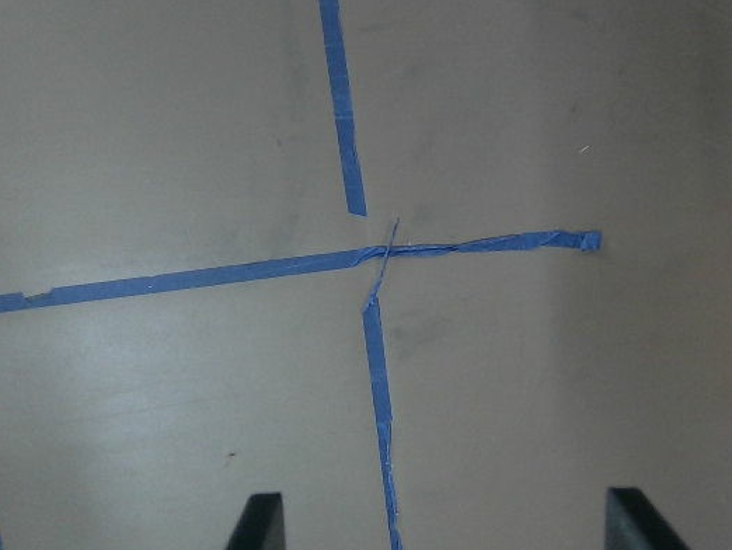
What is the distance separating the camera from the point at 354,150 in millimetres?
355

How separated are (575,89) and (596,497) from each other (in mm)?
250

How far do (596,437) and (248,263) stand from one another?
9.26 inches

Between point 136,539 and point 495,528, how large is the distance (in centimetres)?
22.3

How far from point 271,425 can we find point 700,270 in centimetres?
26.9

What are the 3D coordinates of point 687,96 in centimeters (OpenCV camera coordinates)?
(17.6, -9.8, 35.1)

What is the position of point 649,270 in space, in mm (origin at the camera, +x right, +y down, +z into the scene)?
(165, -3, 372)

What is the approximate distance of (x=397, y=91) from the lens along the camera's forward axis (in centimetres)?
34.8

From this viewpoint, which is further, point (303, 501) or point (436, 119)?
point (303, 501)

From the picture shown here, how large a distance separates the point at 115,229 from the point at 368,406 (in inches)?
6.85

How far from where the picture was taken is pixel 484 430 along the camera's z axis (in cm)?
39.3

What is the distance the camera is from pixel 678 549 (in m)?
0.118

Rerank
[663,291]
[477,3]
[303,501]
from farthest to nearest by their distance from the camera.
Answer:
[303,501] → [663,291] → [477,3]

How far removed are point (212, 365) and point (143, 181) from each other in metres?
0.110

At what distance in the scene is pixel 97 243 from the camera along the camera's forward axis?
1.192 ft

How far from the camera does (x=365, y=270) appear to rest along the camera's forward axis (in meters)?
0.369

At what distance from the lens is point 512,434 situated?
1.292ft

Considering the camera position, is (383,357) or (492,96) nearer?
(492,96)

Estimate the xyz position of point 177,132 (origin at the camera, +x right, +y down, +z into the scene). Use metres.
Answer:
(-0.100, -0.076, 0.351)

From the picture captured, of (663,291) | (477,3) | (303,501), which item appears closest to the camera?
(477,3)

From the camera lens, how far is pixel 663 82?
13.73 inches

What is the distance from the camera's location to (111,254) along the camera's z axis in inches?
14.36

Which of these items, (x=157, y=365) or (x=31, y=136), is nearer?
(x=31, y=136)
